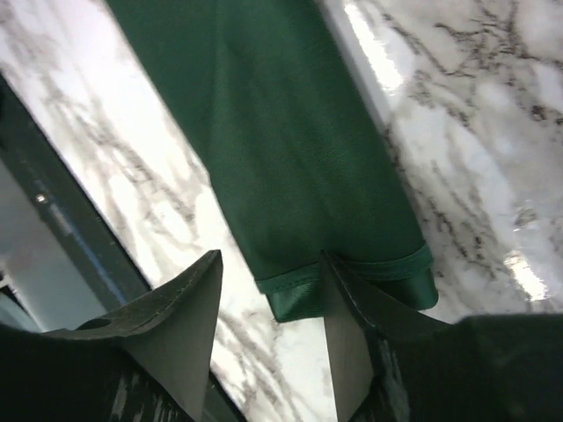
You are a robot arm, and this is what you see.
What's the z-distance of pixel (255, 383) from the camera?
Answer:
10.5 inches
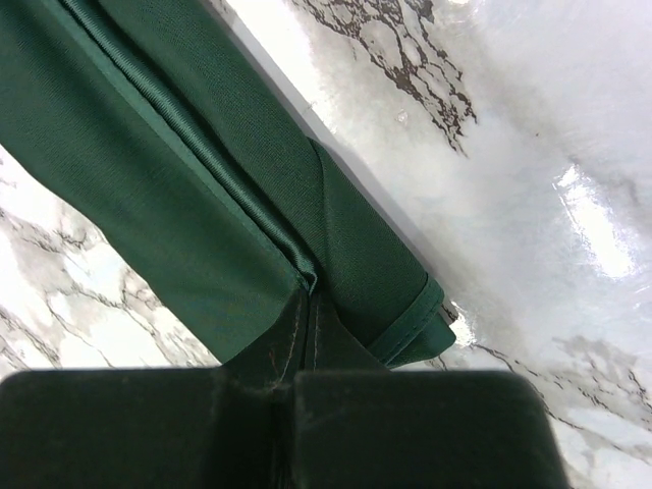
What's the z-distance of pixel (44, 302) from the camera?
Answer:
8.8 inches
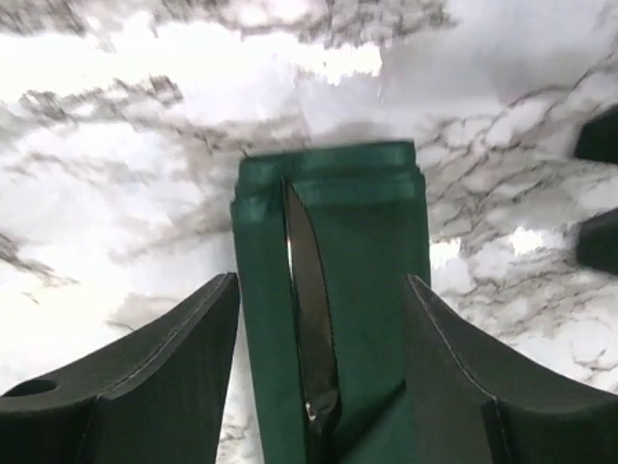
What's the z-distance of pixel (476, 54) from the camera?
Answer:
9.3 inches
